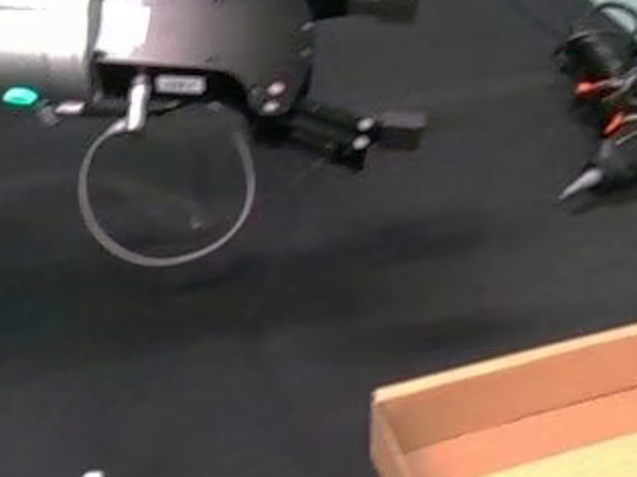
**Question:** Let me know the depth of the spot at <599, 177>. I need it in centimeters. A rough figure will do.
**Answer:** Depth: 45 cm.

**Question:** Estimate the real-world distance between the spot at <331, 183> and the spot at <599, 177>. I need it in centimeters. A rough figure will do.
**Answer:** Just about 15 cm.

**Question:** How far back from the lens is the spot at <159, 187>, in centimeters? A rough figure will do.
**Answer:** 47 cm.

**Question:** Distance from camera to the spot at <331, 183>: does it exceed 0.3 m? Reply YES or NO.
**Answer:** YES.

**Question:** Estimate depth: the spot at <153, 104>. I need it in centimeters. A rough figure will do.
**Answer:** Approximately 37 cm.

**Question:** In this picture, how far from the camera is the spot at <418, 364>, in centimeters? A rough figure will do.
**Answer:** Roughly 37 cm from the viewpoint.

